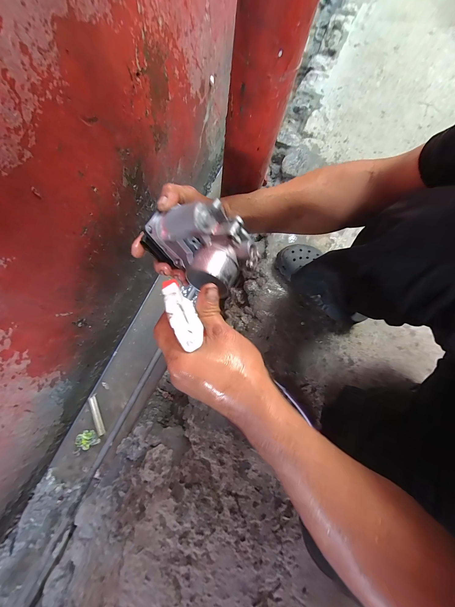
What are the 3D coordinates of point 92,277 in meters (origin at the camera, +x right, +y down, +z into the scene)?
(-0.357, -0.070, 0.629)

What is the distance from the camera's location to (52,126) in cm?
37.4

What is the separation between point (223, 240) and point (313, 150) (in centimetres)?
72.2

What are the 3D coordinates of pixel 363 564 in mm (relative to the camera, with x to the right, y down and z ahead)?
(97, 186, 169)

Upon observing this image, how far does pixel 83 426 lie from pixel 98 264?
2.275 feet

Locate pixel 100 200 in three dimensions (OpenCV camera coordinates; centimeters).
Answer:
(-28.8, -23.3, 53.6)

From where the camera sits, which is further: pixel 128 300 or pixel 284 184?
pixel 128 300

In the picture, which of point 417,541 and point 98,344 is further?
point 98,344

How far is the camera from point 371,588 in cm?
16.7

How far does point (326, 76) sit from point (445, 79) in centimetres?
45.6

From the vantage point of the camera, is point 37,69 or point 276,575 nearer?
point 37,69

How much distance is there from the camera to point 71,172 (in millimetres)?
444

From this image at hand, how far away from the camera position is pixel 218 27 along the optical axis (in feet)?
2.167

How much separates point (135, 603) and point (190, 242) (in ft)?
2.319

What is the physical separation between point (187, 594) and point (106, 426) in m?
0.598

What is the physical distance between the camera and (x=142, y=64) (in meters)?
0.476

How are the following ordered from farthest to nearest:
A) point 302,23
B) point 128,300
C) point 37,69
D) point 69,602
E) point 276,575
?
point 128,300
point 69,602
point 276,575
point 37,69
point 302,23

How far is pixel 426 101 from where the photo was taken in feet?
2.846

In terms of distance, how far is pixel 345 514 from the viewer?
7.04 inches

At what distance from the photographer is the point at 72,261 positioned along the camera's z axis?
1.774ft

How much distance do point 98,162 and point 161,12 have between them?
314 millimetres

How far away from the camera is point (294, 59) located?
0.235 m

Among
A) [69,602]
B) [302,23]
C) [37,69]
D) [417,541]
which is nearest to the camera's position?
[417,541]
